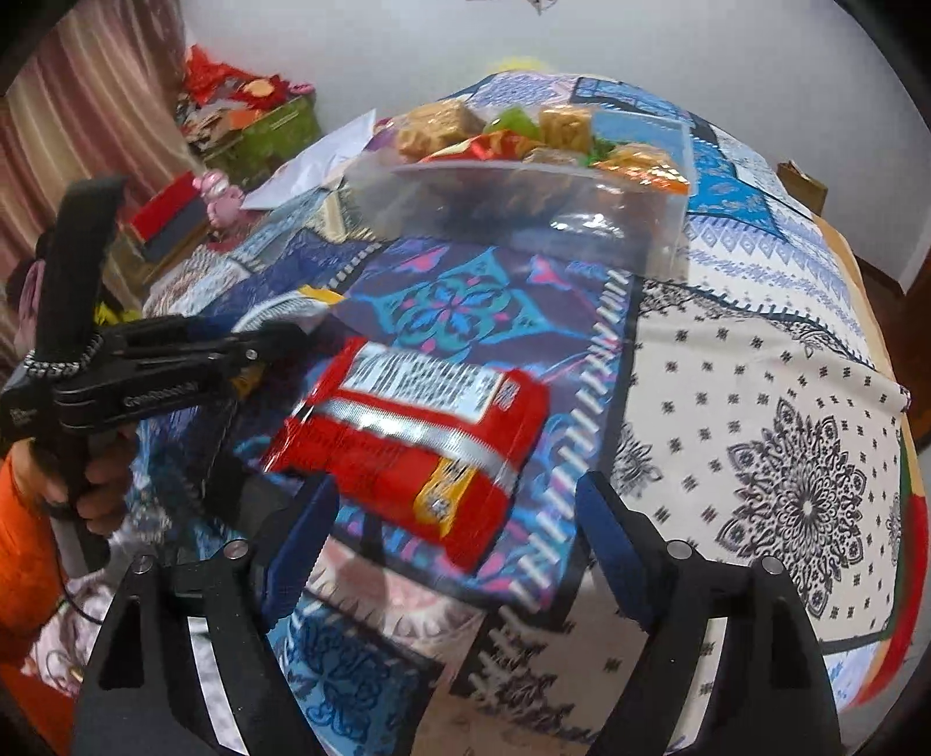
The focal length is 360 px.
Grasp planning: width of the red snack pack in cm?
6.9 centimetres
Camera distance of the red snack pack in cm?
13.0 centimetres
